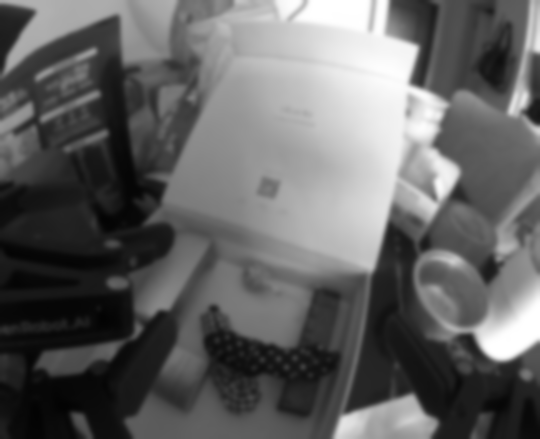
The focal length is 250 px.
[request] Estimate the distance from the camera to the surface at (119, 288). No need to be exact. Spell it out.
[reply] six centimetres
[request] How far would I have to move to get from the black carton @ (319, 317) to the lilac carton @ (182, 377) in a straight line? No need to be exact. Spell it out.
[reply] thirteen centimetres
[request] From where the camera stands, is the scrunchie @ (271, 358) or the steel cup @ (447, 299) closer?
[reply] the scrunchie
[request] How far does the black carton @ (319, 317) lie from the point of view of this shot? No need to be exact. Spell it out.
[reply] twenty-one centimetres
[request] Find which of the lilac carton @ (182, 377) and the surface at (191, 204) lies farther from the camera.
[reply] the surface at (191, 204)
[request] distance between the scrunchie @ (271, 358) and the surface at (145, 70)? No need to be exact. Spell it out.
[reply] fifty-four centimetres
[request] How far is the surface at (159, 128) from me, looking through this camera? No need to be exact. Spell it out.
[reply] thirty centimetres
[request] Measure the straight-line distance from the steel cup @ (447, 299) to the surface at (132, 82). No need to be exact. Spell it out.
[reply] fifty-nine centimetres
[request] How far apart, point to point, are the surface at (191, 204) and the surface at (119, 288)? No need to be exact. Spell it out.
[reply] nineteen centimetres
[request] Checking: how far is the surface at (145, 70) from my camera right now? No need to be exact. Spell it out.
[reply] forty centimetres
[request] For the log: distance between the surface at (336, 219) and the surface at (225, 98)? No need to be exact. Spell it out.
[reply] nineteen centimetres
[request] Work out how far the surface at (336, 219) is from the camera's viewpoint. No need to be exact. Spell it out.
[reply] twenty-two centimetres
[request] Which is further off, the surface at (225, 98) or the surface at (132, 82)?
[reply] the surface at (132, 82)
